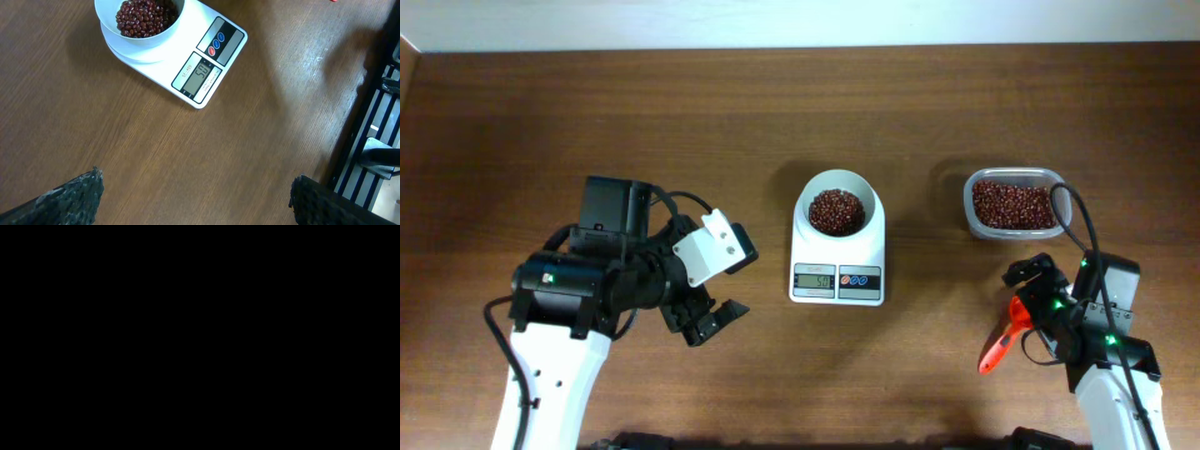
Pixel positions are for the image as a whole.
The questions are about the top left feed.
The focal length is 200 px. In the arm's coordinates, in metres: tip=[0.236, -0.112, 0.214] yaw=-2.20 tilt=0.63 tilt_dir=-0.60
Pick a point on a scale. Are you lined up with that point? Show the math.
Scale: at (181, 53)
Where the gripper would land if lowered vertically: (201, 159)
Error right in the picture ≈ -0.034 m
Error up in the picture ≈ 0.163 m
Picture right, in the arm's axes = (cos(yaw), sin(yaw)) = (cos(-2.20), sin(-2.20)) = (-0.589, -0.808)
Picture up, in the arm's axes = (-sin(yaw), cos(yaw)) = (0.808, -0.589)
Move = error right × picture right + error up × picture up = -0.034 × (-0.589, -0.808) + 0.163 × (0.808, -0.589) = (0.152, -0.069) m
New position = tip + move = (0.236, -0.112) + (0.152, -0.069) = (0.388, -0.181) m
Distance to move = √(0.152² + (-0.069)²) = 0.167 m
Lined up (within 0.02 m)? 0.167 ≥ 0.02, so no
